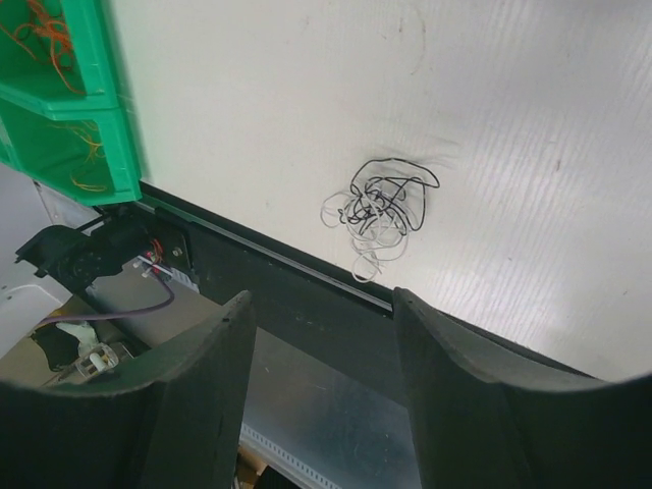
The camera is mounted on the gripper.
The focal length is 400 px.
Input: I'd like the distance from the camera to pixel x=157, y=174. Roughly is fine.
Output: The depth of pixel x=157, y=174 is 510 mm.
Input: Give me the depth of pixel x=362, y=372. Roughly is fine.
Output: Pixel x=362, y=372 lies at roughly 492 mm from the camera.
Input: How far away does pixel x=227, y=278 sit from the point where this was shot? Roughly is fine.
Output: The estimated depth of pixel x=227, y=278 from the camera is 542 mm.
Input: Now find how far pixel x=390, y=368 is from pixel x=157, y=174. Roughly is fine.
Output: Going straight from pixel x=157, y=174 to pixel x=390, y=368 covers 378 mm.
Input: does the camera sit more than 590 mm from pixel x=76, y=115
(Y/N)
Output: N
